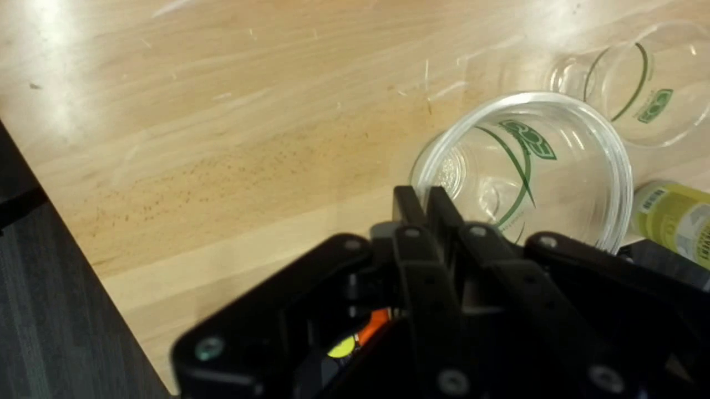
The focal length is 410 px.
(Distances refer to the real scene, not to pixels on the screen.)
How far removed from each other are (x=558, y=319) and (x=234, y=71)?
35.9cm

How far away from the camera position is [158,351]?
461 millimetres

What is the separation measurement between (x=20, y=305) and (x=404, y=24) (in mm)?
1649

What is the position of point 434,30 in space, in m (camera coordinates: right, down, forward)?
(0.073, -0.160, 0.379)

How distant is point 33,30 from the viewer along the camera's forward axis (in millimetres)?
347

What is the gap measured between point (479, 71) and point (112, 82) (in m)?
0.340

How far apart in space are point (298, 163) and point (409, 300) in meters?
0.330

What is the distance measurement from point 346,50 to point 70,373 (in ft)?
5.604

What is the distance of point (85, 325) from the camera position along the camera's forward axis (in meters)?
1.435

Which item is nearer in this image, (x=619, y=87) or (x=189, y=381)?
(x=189, y=381)

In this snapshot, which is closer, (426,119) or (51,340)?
(426,119)

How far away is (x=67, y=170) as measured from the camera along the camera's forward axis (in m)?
0.387

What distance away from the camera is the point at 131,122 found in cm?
37.8

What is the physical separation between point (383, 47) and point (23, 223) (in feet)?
4.711

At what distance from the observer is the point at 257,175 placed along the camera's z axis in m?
0.406

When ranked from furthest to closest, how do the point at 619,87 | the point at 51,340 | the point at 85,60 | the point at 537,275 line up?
the point at 51,340 → the point at 619,87 → the point at 85,60 → the point at 537,275

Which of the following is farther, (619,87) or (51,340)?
(51,340)

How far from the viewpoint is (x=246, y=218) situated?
41.9 cm

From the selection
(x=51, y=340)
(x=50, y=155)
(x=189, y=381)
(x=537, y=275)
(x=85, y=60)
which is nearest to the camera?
(x=189, y=381)

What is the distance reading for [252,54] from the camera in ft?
1.216

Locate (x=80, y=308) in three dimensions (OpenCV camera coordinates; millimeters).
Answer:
(-958, 373, 1414)

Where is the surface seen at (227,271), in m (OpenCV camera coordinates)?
(-0.138, 0.075, 0.436)

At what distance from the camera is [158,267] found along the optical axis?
42.8 cm
